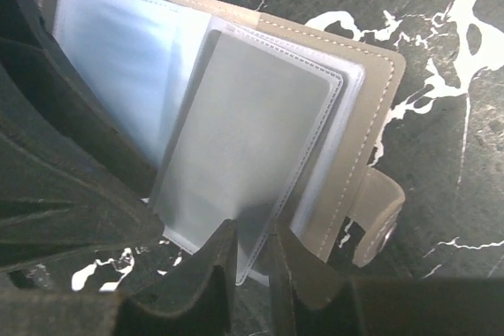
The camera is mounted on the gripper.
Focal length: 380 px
wondering how long the grey card is
Report lengths in centimeters. Leave out the unit.
Answer: 9.4
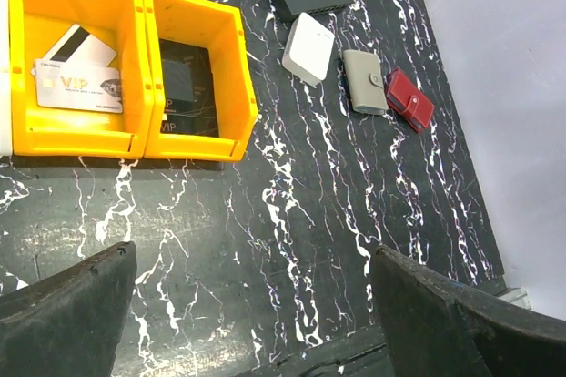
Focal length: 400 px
wondering how long the red wallet is
Report lengths in centimeters. Leave out the unit.
Answer: 11.4
